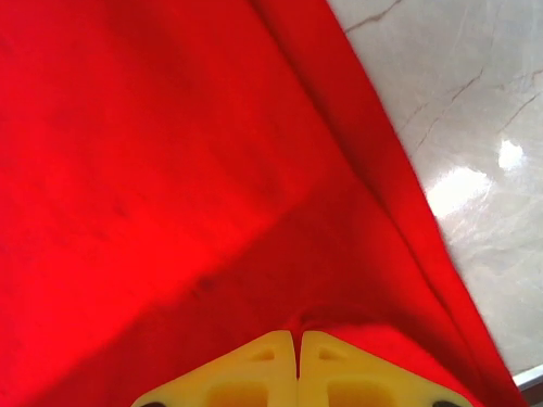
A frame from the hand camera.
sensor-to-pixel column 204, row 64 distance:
5.0 inches.
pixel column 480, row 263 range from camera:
4.9 inches.
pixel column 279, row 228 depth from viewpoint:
5.5 inches.
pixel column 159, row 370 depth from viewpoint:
6.9 inches.
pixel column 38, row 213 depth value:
6.3 inches.
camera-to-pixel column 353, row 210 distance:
5.2 inches.
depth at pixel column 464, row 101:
4.1 inches.
